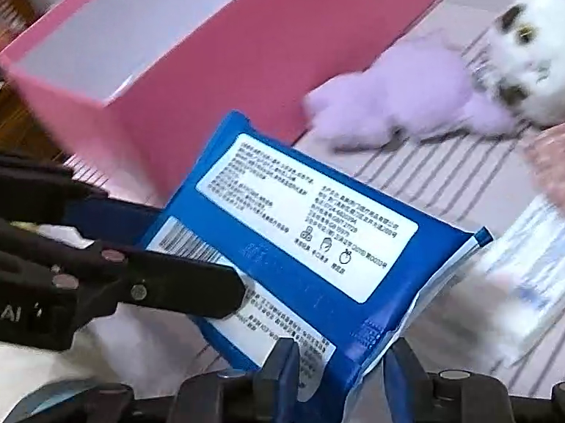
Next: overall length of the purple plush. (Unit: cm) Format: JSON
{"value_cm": 10.4}

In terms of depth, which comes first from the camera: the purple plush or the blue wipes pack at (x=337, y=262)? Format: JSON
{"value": "blue wipes pack"}

